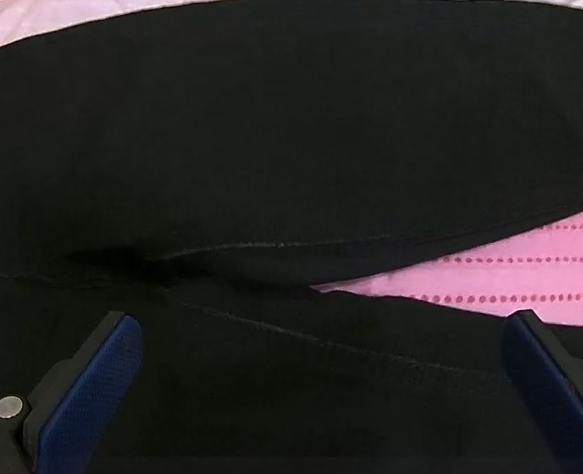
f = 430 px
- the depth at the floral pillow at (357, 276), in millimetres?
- There isn't a floral pillow in this view.
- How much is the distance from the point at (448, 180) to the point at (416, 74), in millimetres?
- About 65 mm.
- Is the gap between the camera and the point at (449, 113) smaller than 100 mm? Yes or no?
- No.
